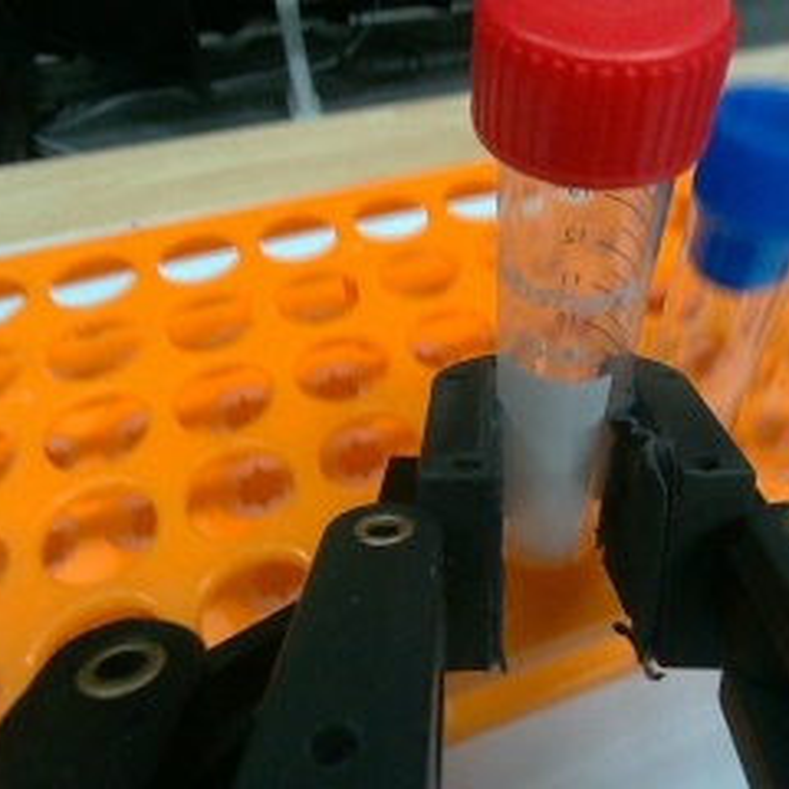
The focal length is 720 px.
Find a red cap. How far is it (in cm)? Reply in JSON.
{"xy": [596, 70], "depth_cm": 4.5}
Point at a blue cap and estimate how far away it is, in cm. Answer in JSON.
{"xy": [774, 166], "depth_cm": 7.1}
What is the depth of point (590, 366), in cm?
7.1
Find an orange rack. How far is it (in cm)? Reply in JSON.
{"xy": [106, 412], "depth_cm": 13.3}
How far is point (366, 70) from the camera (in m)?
1.741
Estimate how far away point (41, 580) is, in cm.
10.9
